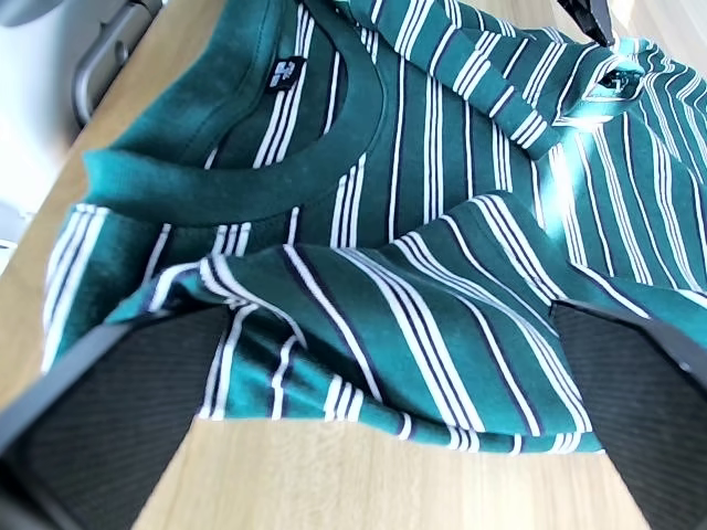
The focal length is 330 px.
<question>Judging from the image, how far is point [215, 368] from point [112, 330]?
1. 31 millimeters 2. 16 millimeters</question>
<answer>1</answer>
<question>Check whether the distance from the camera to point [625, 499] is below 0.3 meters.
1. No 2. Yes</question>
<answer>2</answer>
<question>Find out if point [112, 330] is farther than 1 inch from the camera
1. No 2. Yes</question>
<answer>2</answer>
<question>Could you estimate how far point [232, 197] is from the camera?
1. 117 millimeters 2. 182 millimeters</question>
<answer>1</answer>
